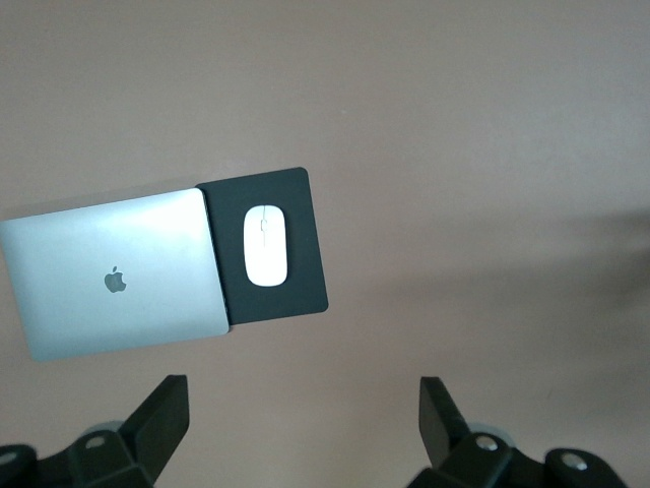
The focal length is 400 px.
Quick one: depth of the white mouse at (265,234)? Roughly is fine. approx. 54 cm
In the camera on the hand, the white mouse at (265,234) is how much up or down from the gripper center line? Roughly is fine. up by 5 cm
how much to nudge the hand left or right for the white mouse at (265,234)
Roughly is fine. left by 8 cm
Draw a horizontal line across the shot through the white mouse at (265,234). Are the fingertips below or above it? below
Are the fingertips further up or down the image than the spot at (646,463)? up
